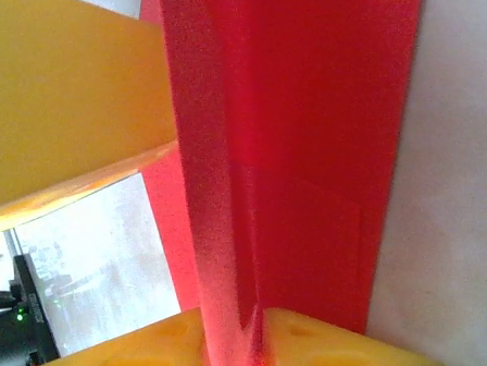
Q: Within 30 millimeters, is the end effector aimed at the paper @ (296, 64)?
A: nope
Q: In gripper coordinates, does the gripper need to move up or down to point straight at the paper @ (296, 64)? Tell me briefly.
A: The gripper should go up.
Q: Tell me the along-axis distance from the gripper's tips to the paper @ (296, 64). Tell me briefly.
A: Around 14 millimeters to go.
